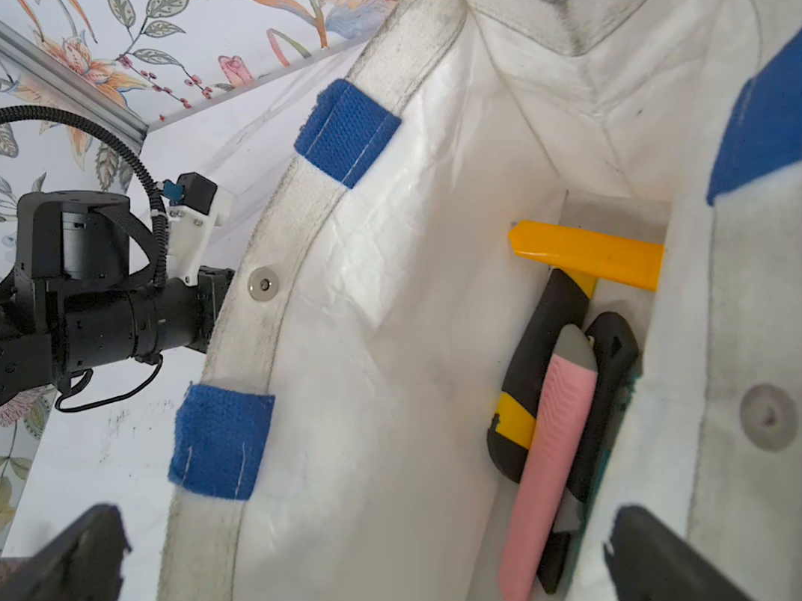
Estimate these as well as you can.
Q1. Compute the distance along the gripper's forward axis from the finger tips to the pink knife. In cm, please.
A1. 15.4

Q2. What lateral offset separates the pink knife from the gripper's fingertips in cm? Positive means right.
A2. 10.9

